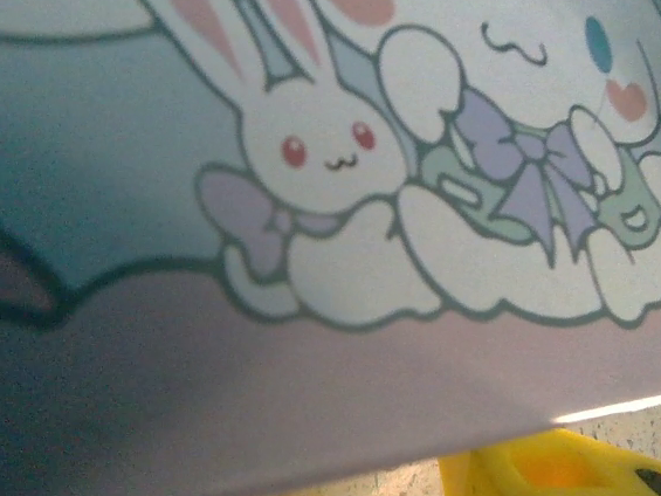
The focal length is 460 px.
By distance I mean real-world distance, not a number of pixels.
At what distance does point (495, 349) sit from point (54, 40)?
0.038 meters

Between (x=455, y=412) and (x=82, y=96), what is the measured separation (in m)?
0.033

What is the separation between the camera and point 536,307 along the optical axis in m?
0.041

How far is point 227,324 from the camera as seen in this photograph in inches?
1.08

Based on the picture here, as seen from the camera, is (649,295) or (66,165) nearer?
(66,165)

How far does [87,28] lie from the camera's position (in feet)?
0.090

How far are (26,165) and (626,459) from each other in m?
0.079

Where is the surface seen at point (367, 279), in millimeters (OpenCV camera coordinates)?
(3, 2, 33)

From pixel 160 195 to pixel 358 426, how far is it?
0.064ft

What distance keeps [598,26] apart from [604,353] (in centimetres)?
4.4

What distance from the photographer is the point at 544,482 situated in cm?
6.9

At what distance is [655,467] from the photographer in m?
0.062

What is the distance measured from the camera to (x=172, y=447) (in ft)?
0.082

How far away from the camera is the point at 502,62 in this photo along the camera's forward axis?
0.156 feet

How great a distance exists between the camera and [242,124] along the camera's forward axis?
3.1 centimetres

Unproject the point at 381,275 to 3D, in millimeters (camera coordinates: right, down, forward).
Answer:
(4, 2, 34)

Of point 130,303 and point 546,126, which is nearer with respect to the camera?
point 130,303

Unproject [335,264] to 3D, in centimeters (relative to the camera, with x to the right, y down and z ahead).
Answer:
(0.0, 0.1, 3.2)

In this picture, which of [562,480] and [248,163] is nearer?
[248,163]

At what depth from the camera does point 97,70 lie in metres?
0.027
